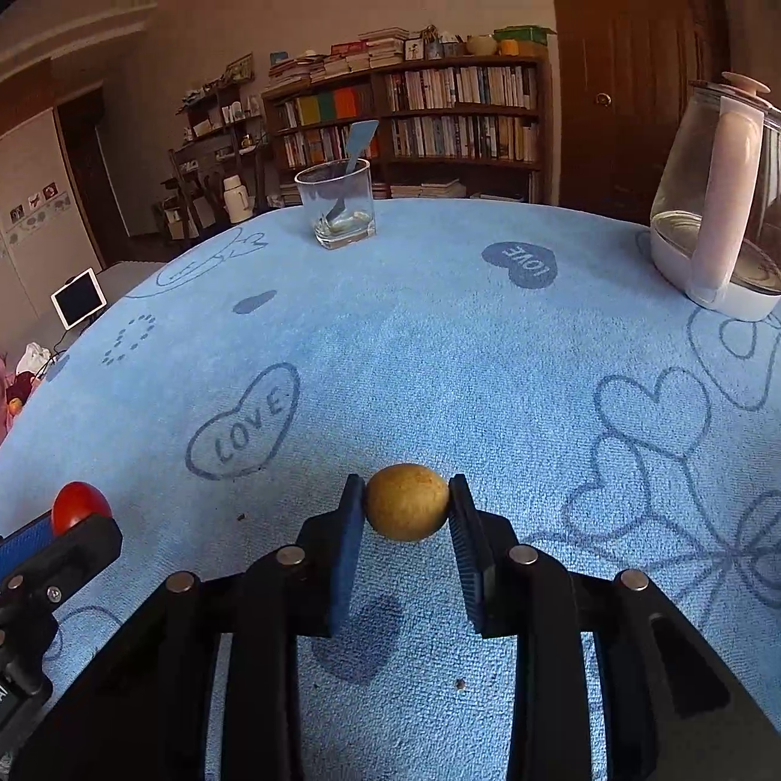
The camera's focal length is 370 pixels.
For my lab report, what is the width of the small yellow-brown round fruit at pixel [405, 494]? 0.025 m
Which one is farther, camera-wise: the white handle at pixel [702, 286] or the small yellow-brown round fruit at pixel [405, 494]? The white handle
